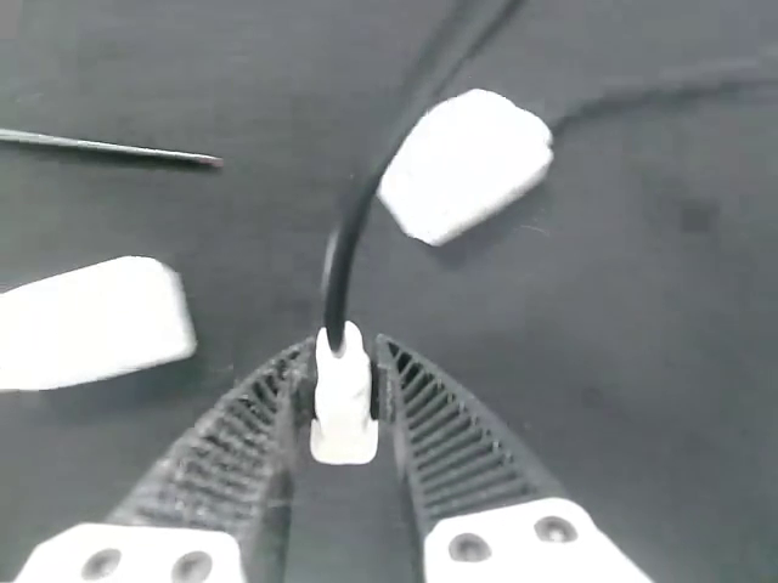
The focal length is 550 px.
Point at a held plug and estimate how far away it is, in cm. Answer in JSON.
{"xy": [342, 402], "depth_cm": 12.0}
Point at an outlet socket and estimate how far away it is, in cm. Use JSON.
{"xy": [468, 165], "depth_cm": 17.6}
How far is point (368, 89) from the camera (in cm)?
20.3
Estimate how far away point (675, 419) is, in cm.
17.3
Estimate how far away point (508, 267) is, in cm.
18.6
